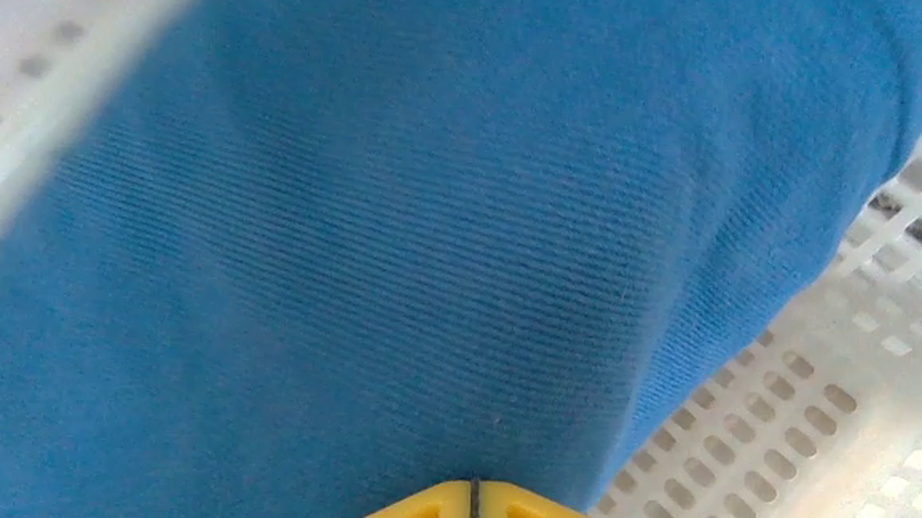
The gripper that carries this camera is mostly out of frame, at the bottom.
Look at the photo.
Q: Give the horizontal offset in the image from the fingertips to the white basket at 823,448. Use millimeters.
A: right: 110 millimeters
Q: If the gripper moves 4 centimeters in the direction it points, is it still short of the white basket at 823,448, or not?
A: yes
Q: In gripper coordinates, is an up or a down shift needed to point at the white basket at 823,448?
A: down
